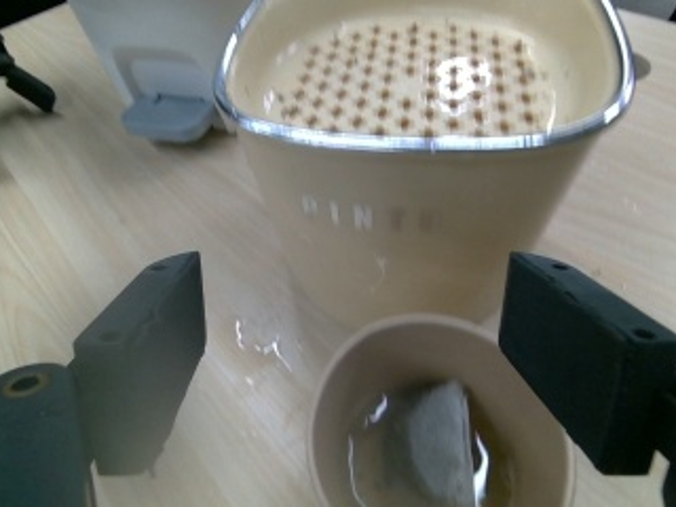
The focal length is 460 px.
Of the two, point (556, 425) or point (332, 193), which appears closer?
point (556, 425)

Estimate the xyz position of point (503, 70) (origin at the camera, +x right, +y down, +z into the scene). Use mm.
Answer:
(70, -78, 199)

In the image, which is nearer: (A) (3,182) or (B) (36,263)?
(B) (36,263)

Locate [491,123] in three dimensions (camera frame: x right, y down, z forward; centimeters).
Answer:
(5.8, -4.9, 17.7)

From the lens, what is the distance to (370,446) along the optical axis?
170 mm

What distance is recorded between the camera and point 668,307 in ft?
0.781

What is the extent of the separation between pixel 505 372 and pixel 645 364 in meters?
0.083

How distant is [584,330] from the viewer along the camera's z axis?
7.7 cm

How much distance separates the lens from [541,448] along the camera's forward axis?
140 millimetres

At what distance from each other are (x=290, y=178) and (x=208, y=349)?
12.3 cm

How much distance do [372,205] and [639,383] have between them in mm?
100

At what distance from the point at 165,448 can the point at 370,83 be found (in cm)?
19.2

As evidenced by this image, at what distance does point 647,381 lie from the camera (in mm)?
70

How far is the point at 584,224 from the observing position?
10.81 inches

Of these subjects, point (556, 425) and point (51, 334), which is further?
point (51, 334)

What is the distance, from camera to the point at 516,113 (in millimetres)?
180

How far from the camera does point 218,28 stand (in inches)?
11.11
